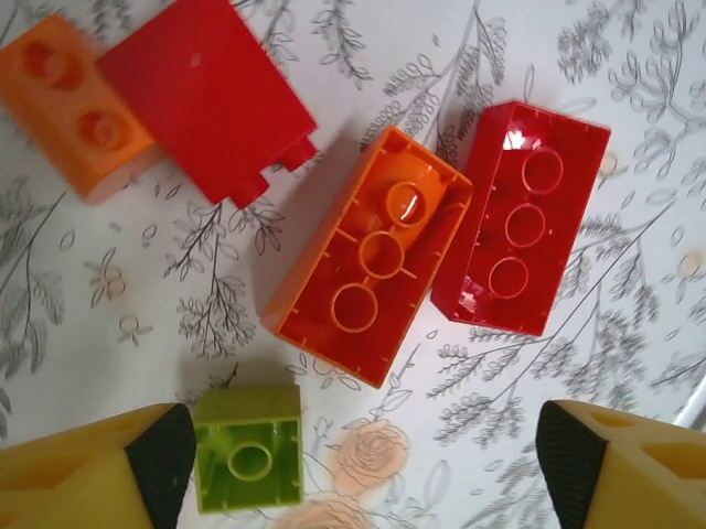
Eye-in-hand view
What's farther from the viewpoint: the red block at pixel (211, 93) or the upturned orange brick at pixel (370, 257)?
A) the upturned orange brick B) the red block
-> A
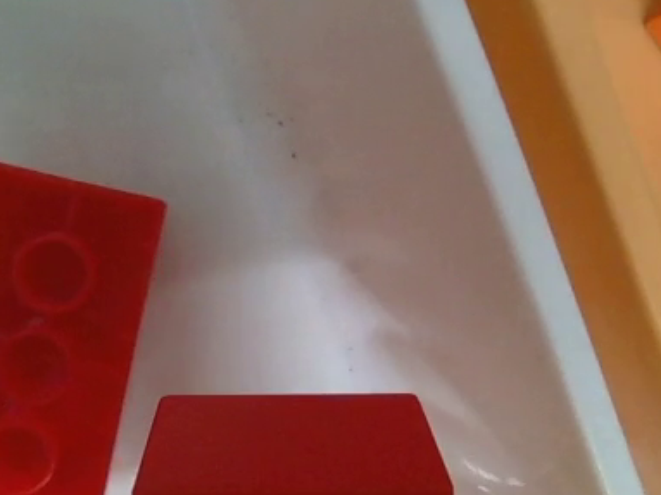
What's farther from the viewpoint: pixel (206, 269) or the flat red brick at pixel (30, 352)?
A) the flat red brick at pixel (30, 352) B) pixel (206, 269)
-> B
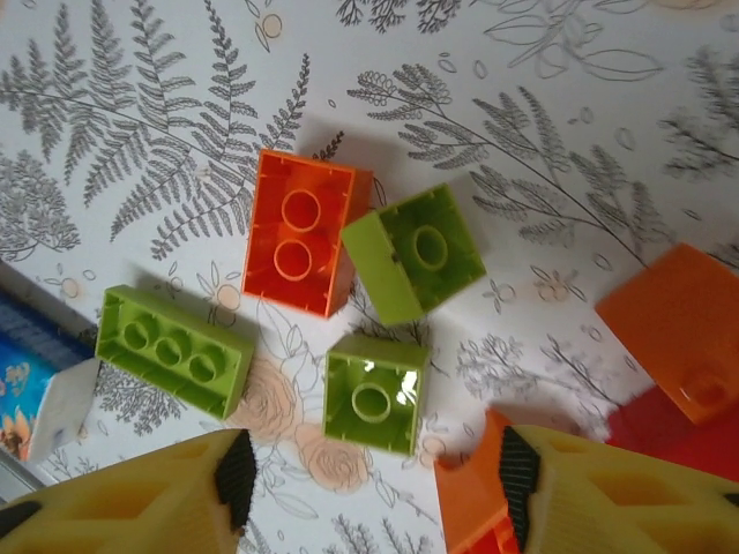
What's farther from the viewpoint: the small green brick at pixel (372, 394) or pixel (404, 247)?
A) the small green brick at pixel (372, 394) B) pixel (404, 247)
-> A
